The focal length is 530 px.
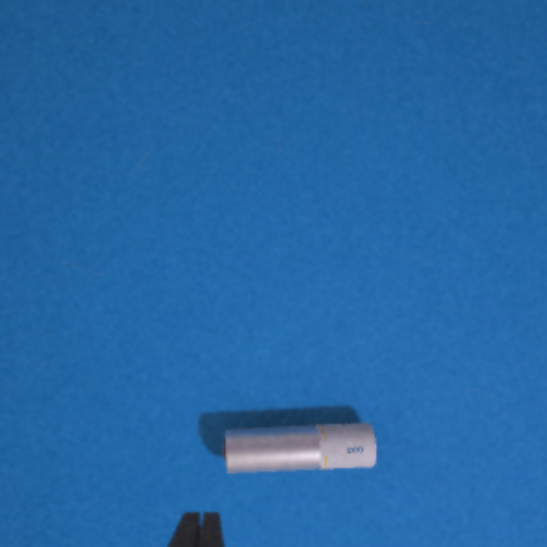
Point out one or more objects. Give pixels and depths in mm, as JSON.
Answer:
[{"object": "battery", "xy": [300, 448], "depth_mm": 240}]

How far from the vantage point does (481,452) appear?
27.1 centimetres

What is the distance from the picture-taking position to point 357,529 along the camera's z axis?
0.27 meters

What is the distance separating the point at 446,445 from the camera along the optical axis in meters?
0.27

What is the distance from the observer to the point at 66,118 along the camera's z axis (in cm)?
24.1

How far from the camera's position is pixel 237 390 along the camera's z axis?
0.26 m

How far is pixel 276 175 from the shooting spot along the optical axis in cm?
25.2
